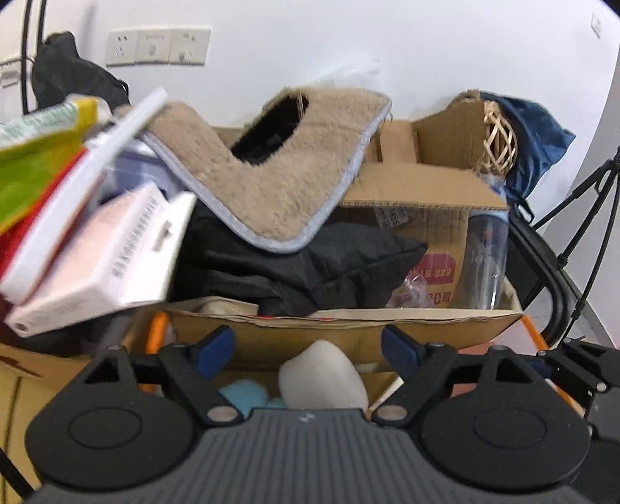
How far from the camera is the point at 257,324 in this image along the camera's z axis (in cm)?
17.3

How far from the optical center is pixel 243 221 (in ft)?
0.697

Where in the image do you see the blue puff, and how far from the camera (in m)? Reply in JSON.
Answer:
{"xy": [244, 394], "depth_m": 0.169}

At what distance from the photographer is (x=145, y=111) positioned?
0.675 ft

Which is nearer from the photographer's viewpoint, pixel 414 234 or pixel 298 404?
pixel 298 404

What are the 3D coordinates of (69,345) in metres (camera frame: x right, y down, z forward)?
(-0.140, 0.051, 0.120)

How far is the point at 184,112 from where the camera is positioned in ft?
0.828

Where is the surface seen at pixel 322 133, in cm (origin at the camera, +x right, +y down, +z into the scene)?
(1.6, -14.0, 30.1)

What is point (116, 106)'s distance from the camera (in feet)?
1.185

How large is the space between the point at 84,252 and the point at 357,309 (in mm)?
197

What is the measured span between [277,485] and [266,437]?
13 millimetres

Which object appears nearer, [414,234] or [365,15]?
[414,234]

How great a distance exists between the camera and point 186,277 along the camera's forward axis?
242 mm

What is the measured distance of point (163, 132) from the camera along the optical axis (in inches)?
8.60

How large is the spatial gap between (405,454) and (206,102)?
2.285 ft

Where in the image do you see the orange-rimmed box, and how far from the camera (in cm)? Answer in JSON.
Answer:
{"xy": [537, 337], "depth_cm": 21.5}

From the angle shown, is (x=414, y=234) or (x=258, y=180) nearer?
(x=258, y=180)

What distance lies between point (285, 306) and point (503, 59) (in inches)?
33.96

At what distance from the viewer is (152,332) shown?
142 mm

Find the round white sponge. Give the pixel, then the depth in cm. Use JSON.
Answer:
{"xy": [322, 378], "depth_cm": 16.2}
